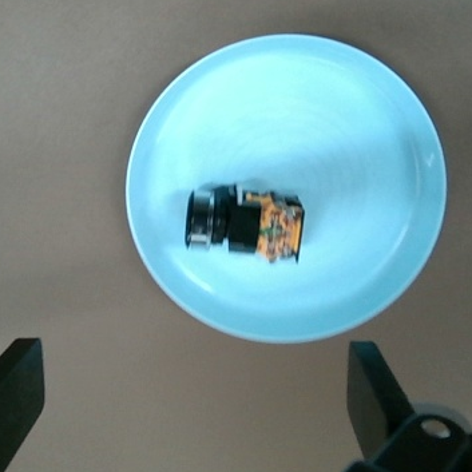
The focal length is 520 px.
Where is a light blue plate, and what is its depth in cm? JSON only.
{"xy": [298, 114], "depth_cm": 30.4}
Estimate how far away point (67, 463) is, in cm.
37.2
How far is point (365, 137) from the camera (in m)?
0.305
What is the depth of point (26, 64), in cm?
30.5
